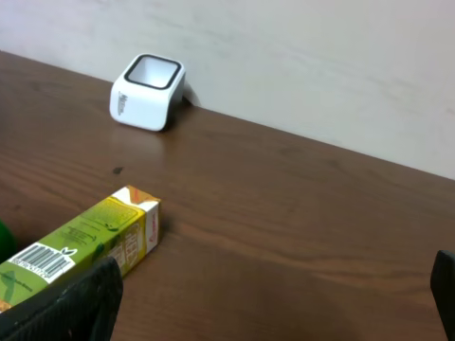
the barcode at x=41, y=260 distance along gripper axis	0.079 meters
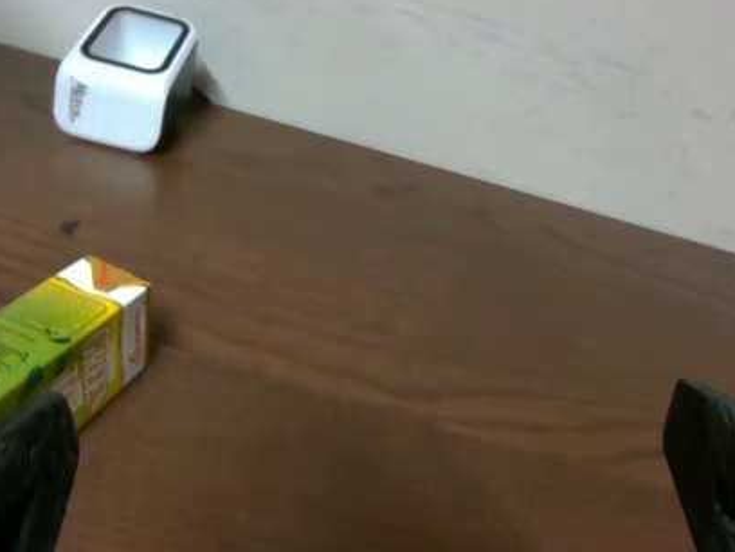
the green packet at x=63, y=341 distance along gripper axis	0.118 meters
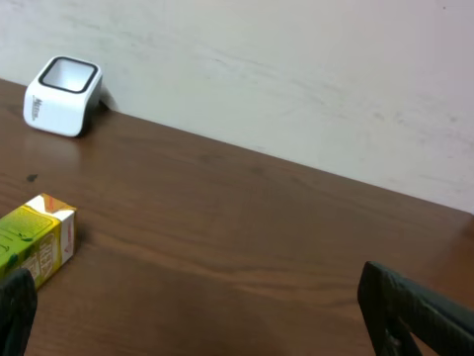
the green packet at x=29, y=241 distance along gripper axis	0.116 meters
